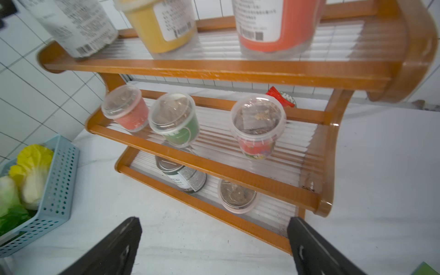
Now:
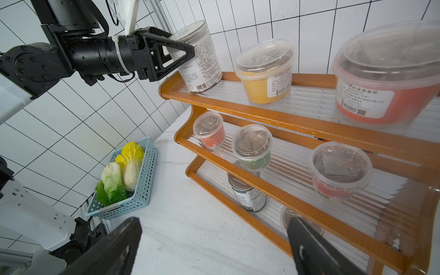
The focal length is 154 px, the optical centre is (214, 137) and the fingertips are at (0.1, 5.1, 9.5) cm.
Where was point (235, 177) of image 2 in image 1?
[162, 158]
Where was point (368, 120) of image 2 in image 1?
[268, 48]
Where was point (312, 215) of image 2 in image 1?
[239, 178]
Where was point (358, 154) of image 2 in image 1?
[273, 104]
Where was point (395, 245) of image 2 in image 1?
[311, 187]
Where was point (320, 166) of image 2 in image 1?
[240, 123]
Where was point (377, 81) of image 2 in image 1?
out of view
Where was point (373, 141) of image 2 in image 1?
[273, 70]
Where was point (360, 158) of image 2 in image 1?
[275, 107]
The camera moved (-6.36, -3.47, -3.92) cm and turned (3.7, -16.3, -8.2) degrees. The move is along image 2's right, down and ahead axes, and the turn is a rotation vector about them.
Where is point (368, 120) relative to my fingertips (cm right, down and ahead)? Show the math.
Match in image 1: (268, 48)
Lens distortion: small
With the camera's turn undone = (268, 48) rotated by (-3.7, 16.3, 8.2) degrees = (335, 60)
Shift in y = 60 - 120 = -60 px
Pixels from centre = 60 - 137 = -77 px
Depth = (focal length × move down - pixels from centre × move ahead) / shift = (154 × (-3.47) - (-77) × (-3.92)) / (-60) = (-534.38 - 301.84) / (-60) = -836.22 / (-60) = 13.9 cm
Right of the camera = (x - centre x) × depth / focal length = (368 - 214) × 13.9 / 154 = 13.9 cm
Down from the camera = (y - centre y) × depth / focal length = (120 - 137) × 13.9 / 154 = -1.5 cm
From the fingertips = (right, down, depth) - fingertips = (13.9, -1.5, 13.9) - (0.1, 5.1, 9.5) = (13.8, -6.6, 4.4) cm
If I closed now, would that point be between the fingertips? no
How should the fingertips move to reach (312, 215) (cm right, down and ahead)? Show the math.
Match in image 1: (239, 178)
Lens distortion: small
With the camera's turn undone = (239, 178) rotated by (-3.7, 16.3, 8.2) degrees = (281, 200)
Shift in x = 281 - 312 = -31 px
Pixels from centre = 281 - 214 = 67 px
Depth = (focal length × move right - pixels from centre × move ahead) / shift = (154 × (-6.36) - 67 × (-3.92)) / (-31) = (-979.44 - (-262.64)) / (-31) = -716.8 / (-31) = 23.1 cm
Right of the camera ≈ 14.7 cm
Down from the camera ≈ 10.8 cm
From the fingertips = (right, down, depth) - fingertips = (14.7, 10.8, 23.1) - (0.1, 5.1, 9.5) = (14.6, 5.7, 13.6) cm
If I closed now, would that point be between the fingertips? no
